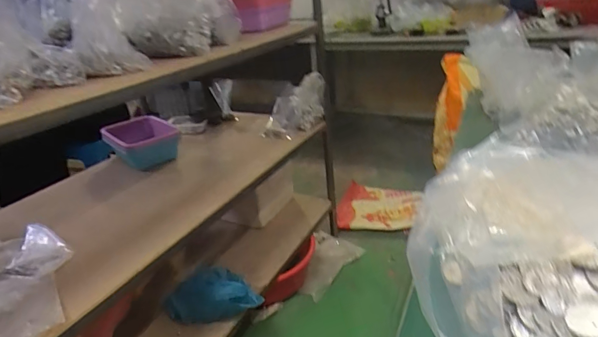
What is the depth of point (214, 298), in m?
1.113
